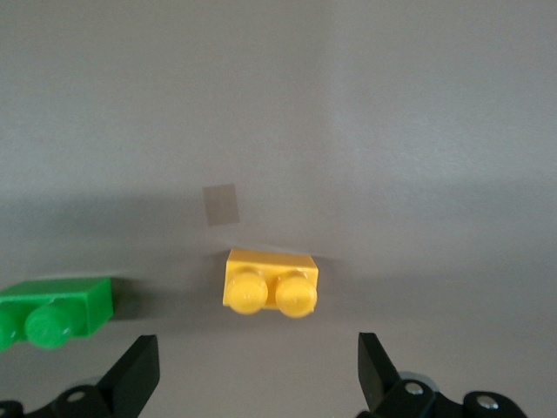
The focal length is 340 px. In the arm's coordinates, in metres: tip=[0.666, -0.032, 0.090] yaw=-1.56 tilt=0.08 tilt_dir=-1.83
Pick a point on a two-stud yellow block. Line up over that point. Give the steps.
Two-stud yellow block: at (262, 280)
Spot straight below the gripper: (259, 303)
Gap right in the image ~ 0.002 m
Gap up in the image ~ 0.013 m
Image right, in the arm's axes = (cos(yaw), sin(yaw)) = (cos(-1.56), sin(-1.56)) = (0.011, -1.000)
Image up, in the arm's axes = (-sin(yaw), cos(yaw)) = (1.000, 0.011)
Move = gap right * image right + gap up * image up = 0.002 * (0.011, -1.000) + 0.013 * (1.000, 0.011) = (0.013, -0.002) m
Goal = tip + move = (0.666, -0.032) + (0.013, -0.002) = (0.679, -0.034) m
Distance to move = sqrt(0.013**2 + (-0.002)**2) = 0.013 m
Already lined up (within 0.02 m)? 0.013 < 0.02, so yes
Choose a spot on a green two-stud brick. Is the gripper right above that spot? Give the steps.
Green two-stud brick: at (47, 313)
Spot straight below the gripper: (259, 303)
Gap right in the image ~ -0.127 m
Gap up in the image ~ 0.001 m
Image right, in the arm's axes = (cos(yaw), sin(yaw)) = (cos(-1.56), sin(-1.56)) = (0.011, -1.000)
Image up, in the arm's axes = (-sin(yaw), cos(yaw)) = (1.000, 0.011)
Move = gap right * image right + gap up * image up = -0.127 * (0.011, -1.000) + 0.001 * (1.000, 0.011) = (0.000, 0.127) m
Goal = tip + move = (0.666, -0.032) + (0.000, 0.127) = (0.666, 0.095) m
Distance to move = sqrt(0.000**2 + 0.127**2) = 0.127 m
Lined up (within 0.02 m)? 0.127 >= 0.02, so no
